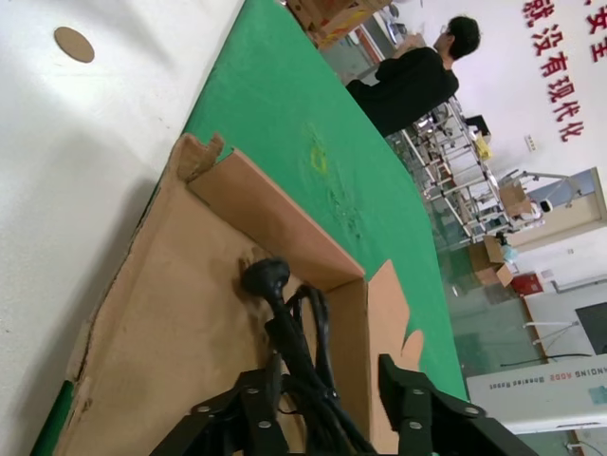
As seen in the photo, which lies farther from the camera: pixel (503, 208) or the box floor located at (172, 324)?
That's pixel (503, 208).
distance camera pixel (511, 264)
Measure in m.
That's 5.34m.
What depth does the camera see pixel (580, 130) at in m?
Around 4.94m.
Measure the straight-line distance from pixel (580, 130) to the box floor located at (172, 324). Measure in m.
~6.21m
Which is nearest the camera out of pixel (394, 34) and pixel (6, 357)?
The closer one is pixel (6, 357).
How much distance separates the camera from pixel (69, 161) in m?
The camera is 0.22m from pixel (69, 161).
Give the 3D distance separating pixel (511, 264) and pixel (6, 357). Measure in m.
I'd say 6.06m.
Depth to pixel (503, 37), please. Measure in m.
It's roughly 4.37m from the lens.
